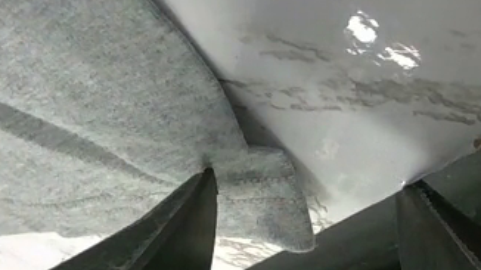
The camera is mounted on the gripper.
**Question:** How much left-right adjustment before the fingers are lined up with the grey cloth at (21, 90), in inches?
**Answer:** That's 3 in left.

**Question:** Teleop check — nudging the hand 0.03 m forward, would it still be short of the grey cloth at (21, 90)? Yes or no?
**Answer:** no

